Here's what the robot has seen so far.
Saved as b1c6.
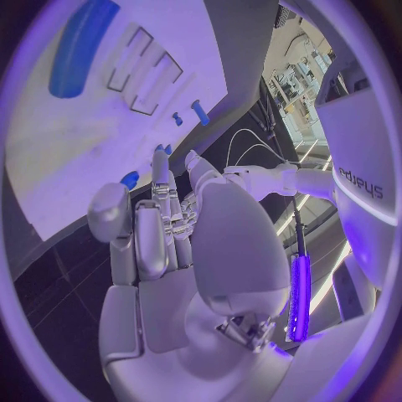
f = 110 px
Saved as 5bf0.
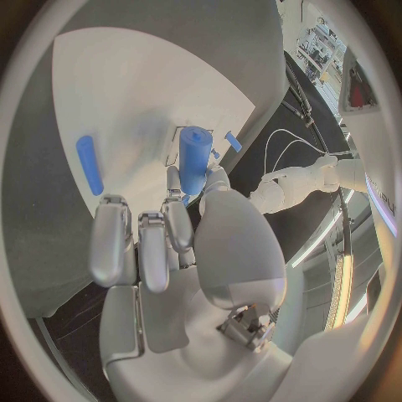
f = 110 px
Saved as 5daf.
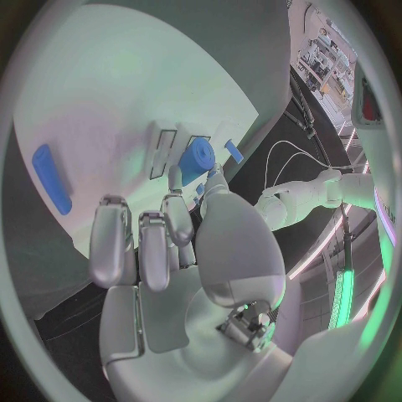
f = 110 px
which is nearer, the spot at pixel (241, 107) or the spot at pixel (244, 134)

spot at pixel (241, 107)

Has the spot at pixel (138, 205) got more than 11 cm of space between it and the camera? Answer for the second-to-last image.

Yes.

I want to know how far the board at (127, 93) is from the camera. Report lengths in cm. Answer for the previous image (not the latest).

6.5

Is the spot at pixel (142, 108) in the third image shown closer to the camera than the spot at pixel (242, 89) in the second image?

Yes.

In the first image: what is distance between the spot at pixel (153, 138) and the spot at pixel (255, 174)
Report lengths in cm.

31.1

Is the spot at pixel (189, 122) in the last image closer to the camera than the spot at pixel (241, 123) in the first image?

Yes.

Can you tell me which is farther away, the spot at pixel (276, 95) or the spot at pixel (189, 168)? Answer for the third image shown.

spot at pixel (276, 95)

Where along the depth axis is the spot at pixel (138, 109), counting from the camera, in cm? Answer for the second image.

8.3

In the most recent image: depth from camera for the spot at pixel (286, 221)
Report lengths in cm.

27.8

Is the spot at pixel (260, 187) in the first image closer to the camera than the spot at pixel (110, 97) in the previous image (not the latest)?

No.

